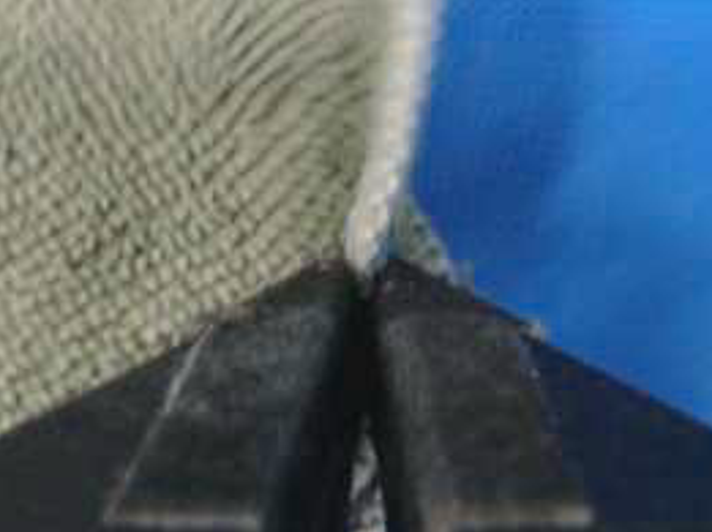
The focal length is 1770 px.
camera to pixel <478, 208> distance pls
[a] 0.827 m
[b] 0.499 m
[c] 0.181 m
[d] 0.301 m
c

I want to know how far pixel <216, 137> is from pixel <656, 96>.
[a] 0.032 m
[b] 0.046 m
b

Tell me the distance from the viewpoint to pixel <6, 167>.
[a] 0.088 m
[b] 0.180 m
b

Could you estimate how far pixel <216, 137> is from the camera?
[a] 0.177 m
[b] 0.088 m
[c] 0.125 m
a

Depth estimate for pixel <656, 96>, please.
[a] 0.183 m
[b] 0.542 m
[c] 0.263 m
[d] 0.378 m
a

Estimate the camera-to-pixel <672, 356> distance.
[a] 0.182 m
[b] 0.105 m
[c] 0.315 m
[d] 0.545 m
a

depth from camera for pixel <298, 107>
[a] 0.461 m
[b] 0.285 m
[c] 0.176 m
c

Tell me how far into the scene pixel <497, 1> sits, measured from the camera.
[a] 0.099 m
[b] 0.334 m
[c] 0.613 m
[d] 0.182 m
d

